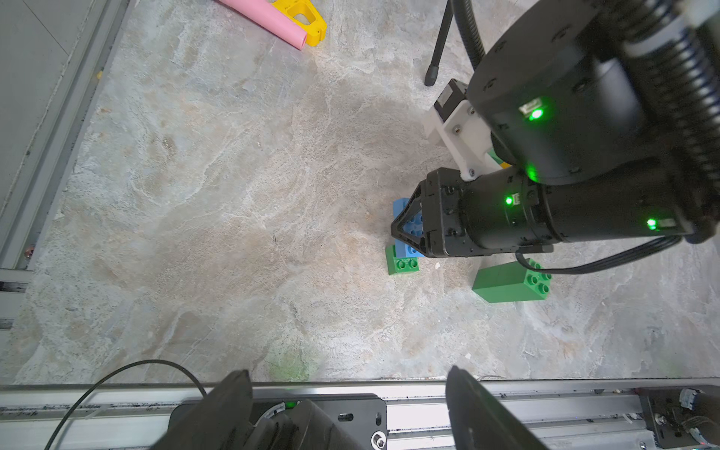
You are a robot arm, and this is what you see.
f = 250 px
From the viewpoint of this photo, the small green brick seen at 401,265 is 29.5 centimeters away.
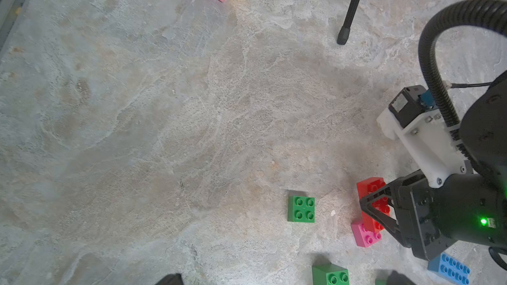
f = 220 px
From the viewpoint of this photo, the pink brick seen at 365,234 is 31.1 centimeters away.
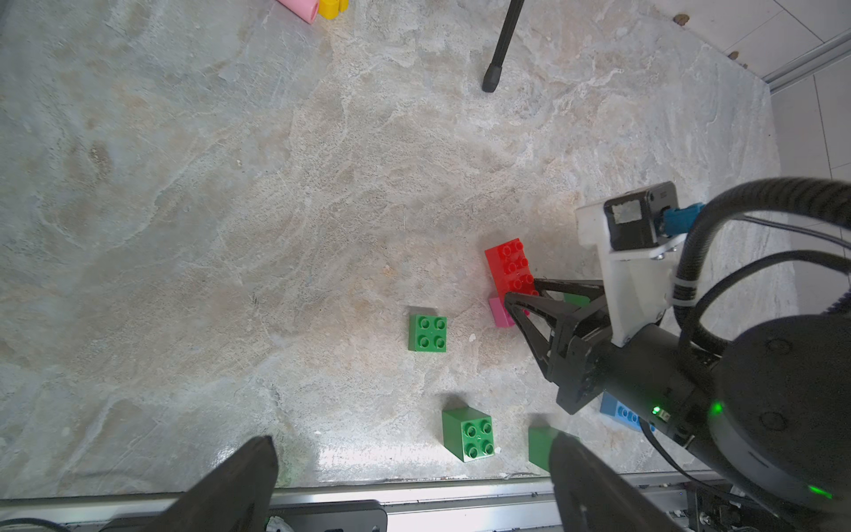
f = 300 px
From the viewpoint of this photo, the long red brick seen at 509,263 is 30.7 centimeters away.
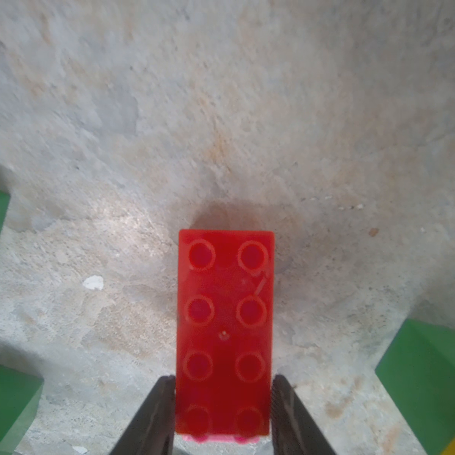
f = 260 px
From the viewpoint of this photo, the long red lego brick seen at 224,315 is 8.5 centimeters away.
